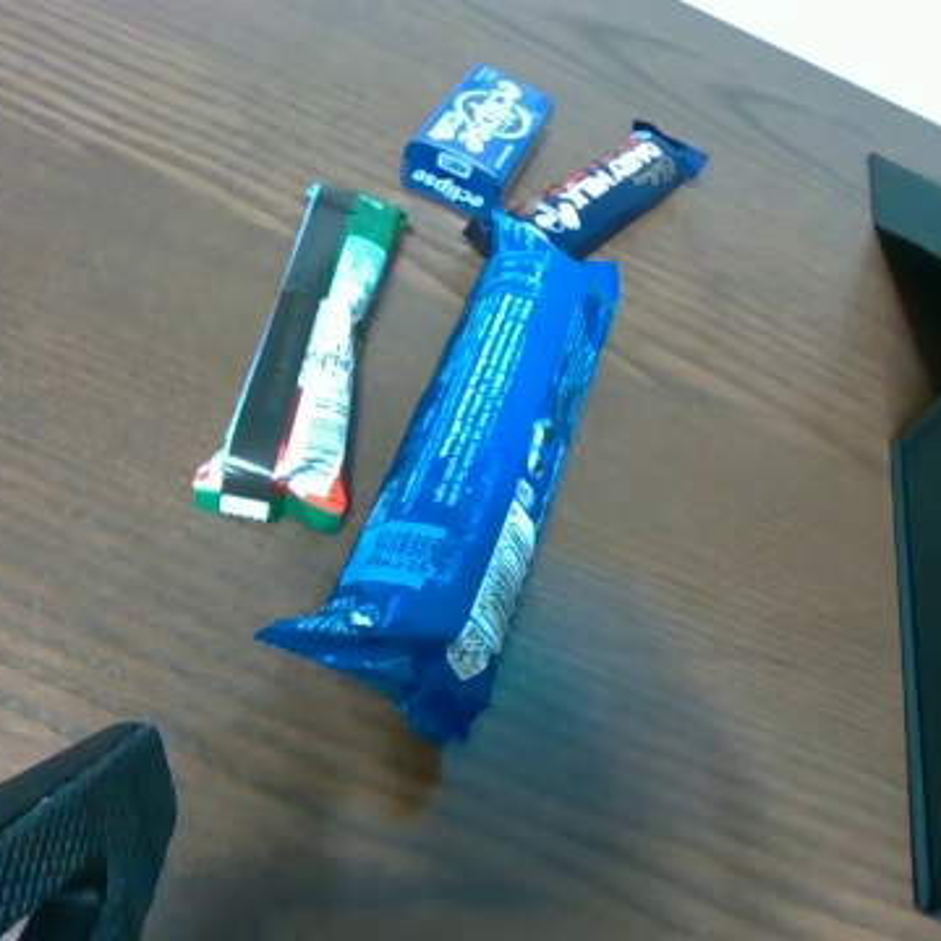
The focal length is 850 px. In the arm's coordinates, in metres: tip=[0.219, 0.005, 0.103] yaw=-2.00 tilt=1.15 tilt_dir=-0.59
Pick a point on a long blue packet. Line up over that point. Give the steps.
Long blue packet: at (403, 631)
Where the gripper would land: below the picture
Offset right in the picture ≈ -0.005 m
Offset up in the picture ≈ 0.055 m
Picture right, in the arm's axes = (cos(yaw), sin(yaw)) = (cos(-2.00), sin(-2.00)) = (-0.416, -0.909)
Picture up, in the arm's axes = (-sin(yaw), cos(yaw)) = (0.909, -0.416)
Move = offset right × picture right + offset up × picture up = -0.005 × (-0.416, -0.909) + 0.055 × (0.909, -0.416) = (0.052, -0.018) m
New position = tip + move = (0.219, 0.005) + (0.052, -0.018) = (0.271, -0.013) m
Distance to move = √(0.052² + (-0.018)²) = 0.055 m
Already lined up (within 0.02 m)? 0.055 ≥ 0.02, so no
